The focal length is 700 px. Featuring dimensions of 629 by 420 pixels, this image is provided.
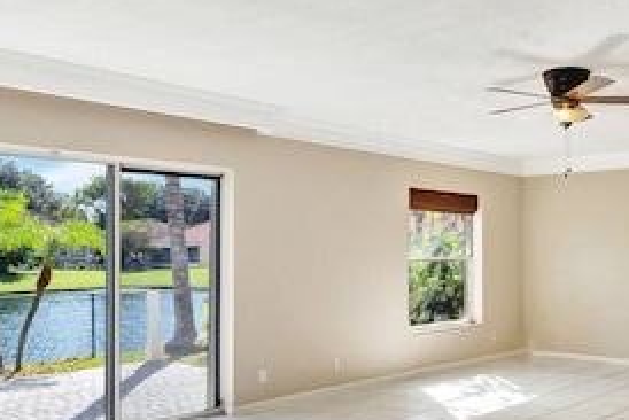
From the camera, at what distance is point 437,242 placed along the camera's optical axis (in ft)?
25.9

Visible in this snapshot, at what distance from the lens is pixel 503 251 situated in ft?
27.4

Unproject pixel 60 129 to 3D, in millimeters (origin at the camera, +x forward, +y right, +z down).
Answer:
(5224, -1655, -540)

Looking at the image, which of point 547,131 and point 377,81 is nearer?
point 377,81

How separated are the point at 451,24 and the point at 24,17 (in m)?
2.14

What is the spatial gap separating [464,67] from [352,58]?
0.70m

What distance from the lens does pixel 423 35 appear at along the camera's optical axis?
378 centimetres

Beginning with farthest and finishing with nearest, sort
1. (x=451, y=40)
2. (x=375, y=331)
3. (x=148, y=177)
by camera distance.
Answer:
(x=375, y=331)
(x=148, y=177)
(x=451, y=40)

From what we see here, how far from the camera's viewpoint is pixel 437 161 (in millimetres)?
7613

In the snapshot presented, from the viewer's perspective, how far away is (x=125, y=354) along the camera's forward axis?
5.56 metres

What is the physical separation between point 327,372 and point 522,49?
3.78 m

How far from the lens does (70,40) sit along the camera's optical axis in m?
4.30

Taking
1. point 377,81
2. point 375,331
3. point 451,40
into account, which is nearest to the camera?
point 451,40

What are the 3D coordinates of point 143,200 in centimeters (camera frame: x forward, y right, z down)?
(573, -125, -7)

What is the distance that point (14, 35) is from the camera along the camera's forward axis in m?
4.26

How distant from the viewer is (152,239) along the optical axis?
18.9 feet

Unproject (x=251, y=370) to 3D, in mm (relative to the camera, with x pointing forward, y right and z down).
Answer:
(6046, -485, 1338)

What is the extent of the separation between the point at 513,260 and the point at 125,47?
562 cm

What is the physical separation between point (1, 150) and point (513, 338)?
592cm

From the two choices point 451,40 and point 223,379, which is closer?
point 451,40

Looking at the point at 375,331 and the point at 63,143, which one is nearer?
the point at 63,143

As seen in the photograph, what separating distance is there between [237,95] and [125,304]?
1760 mm

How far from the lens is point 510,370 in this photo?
744 centimetres
